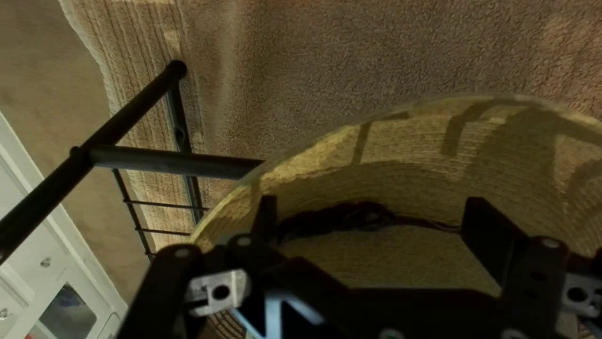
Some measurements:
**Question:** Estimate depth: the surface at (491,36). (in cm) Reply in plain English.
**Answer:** Relative to the camera, the surface at (491,36) sits at a depth of 28.2 cm.

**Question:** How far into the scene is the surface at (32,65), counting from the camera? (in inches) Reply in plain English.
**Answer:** The depth of the surface at (32,65) is 48.7 in.

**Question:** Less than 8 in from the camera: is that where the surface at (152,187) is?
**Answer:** no

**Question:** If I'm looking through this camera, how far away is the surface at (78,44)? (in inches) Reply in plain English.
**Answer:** From the lens, the surface at (78,44) is about 46.1 in away.

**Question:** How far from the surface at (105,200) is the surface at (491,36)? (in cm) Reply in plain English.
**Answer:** The surface at (105,200) lies at a distance from the surface at (491,36) of about 175.3 cm.

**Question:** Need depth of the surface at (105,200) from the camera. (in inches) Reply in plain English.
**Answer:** Seen from the camera, the surface at (105,200) lies at a depth of 64.2 in.

